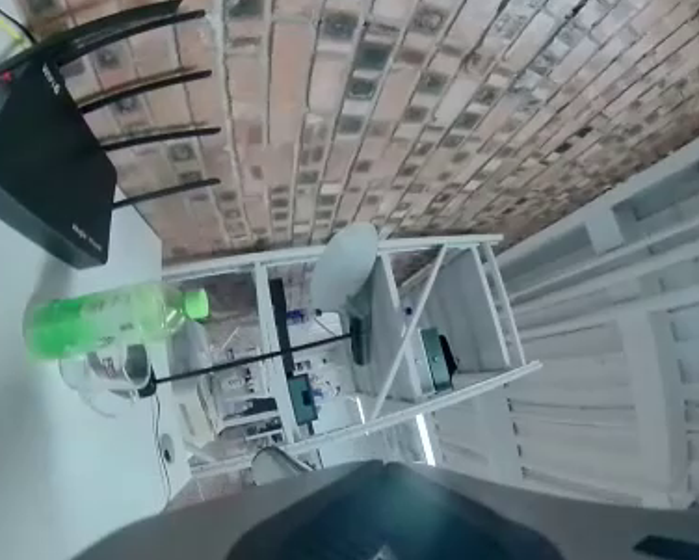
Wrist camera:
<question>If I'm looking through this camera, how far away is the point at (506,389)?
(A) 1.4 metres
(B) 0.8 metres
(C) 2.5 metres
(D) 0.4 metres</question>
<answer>(C)</answer>
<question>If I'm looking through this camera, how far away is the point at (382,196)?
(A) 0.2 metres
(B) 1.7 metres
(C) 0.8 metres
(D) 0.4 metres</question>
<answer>(C)</answer>
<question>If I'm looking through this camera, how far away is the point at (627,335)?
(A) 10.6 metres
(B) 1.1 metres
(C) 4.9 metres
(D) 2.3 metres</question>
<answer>(B)</answer>
